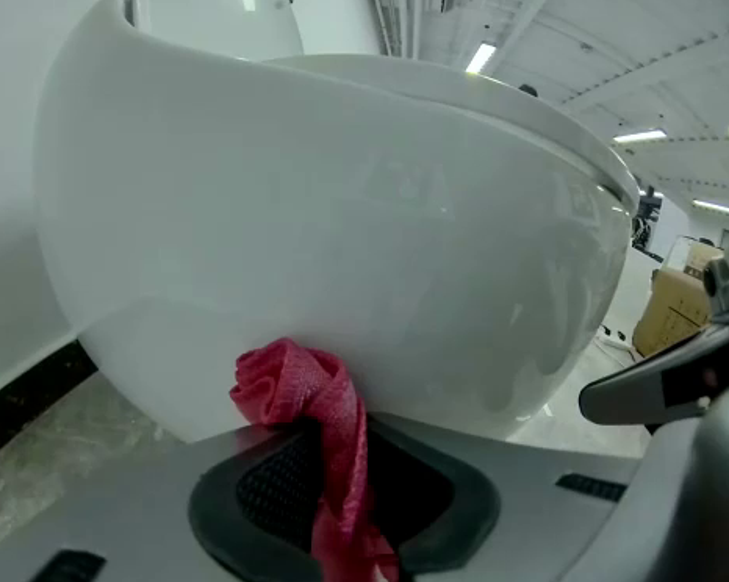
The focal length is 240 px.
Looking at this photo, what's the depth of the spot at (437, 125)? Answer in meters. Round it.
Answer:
Estimated at 0.07 meters.
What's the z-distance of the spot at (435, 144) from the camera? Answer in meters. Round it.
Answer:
The spot at (435, 144) sits about 0.08 meters away.
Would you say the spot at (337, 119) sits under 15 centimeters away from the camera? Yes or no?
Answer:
yes
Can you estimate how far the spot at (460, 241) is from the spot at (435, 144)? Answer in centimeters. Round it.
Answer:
My estimate is 5 centimeters.
